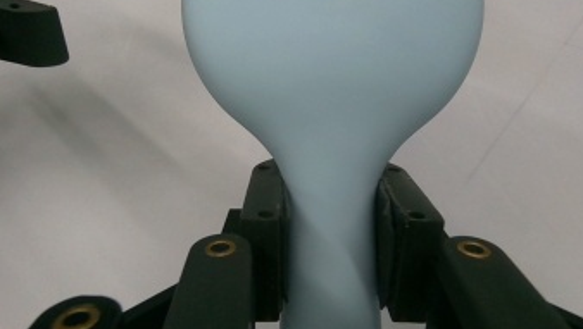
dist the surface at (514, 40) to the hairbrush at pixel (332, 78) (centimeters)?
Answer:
23.7 cm
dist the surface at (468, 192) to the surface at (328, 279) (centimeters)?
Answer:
13.5 cm
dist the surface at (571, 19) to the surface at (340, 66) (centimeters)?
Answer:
27.0 cm
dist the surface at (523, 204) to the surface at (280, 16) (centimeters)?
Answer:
16.6 cm
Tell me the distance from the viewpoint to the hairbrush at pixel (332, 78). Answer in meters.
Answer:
0.070 m
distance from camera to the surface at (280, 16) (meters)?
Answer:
0.067 m
